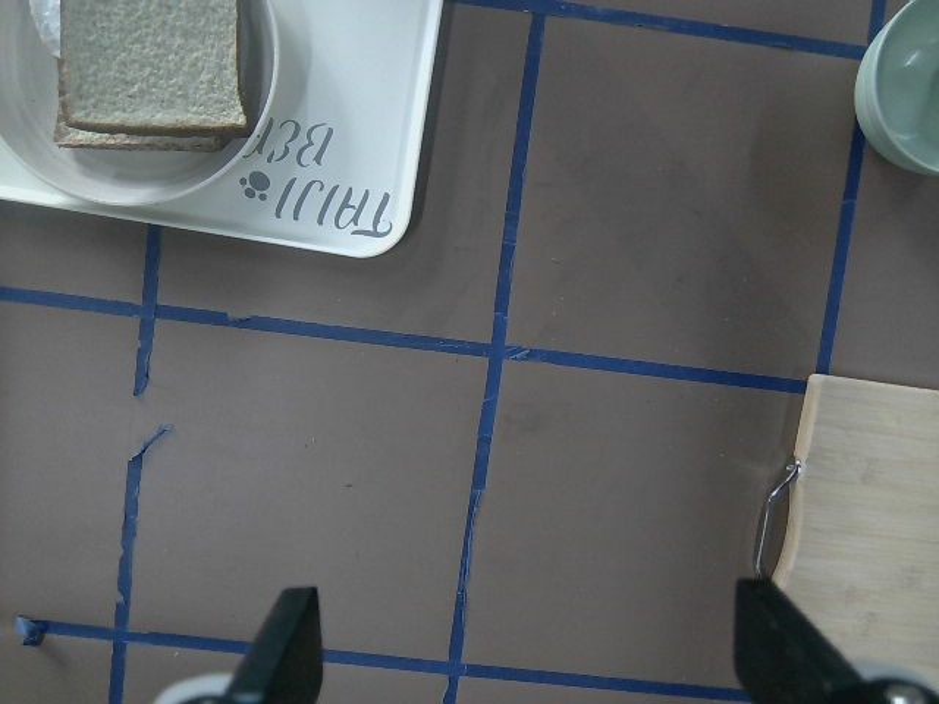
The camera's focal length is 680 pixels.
(1) Gripper-frame vertical error to the bread at (148,65)?
Solution: Looking through the wrist camera, the vertical separation between the gripper's forward line and the bread at (148,65) is 21.0 centimeters up.
(2) From the wrist camera view, is the bread at (148,65) on the gripper's left side?
Solution: Yes.
(3) how far forward must the claw go to be level with the bread at (148,65)
Solution: Measured along the approach axis, the fingertips are short of the bread at (148,65) by 27.6 centimeters.
